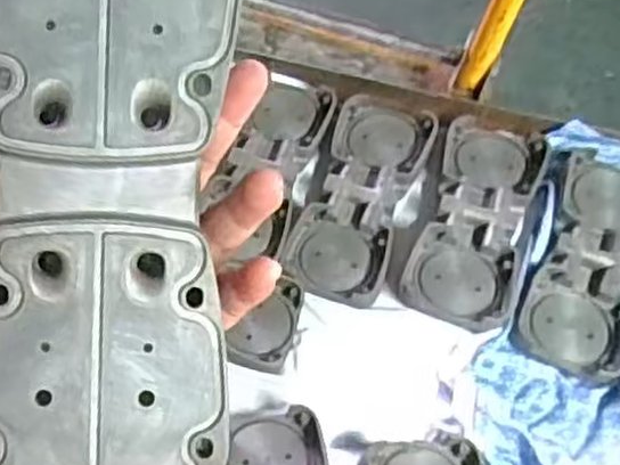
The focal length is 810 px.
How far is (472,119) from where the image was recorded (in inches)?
37.96

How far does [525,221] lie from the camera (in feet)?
3.00

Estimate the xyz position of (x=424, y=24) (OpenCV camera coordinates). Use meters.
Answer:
(0.167, -0.325, 1.362)

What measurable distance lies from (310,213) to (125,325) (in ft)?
1.97

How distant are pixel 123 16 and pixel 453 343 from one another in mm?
615

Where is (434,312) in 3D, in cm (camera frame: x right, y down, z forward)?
(11.5, 7.9, 84.8)

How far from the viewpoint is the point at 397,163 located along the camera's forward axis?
0.94 m

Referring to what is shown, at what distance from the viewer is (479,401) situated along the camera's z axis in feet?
2.65

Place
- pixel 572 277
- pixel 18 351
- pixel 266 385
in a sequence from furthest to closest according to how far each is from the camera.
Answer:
pixel 572 277, pixel 266 385, pixel 18 351

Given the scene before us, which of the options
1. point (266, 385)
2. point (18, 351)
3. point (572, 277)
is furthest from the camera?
point (572, 277)

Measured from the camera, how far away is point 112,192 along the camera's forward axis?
29.3 cm

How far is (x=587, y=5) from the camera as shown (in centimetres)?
130.4

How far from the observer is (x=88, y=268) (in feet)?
0.94

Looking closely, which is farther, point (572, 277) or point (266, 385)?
point (572, 277)

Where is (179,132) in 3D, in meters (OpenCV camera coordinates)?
(-0.048, -0.036, 0.294)

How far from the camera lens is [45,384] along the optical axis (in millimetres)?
285

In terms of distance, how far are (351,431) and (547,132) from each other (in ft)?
1.31

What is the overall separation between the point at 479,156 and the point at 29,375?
73.0cm

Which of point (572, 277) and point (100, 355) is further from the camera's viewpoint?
point (572, 277)

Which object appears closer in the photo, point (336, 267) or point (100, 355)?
point (100, 355)

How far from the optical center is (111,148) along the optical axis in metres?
0.29

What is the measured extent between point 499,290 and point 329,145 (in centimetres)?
23.6

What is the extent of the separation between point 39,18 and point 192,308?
118 millimetres
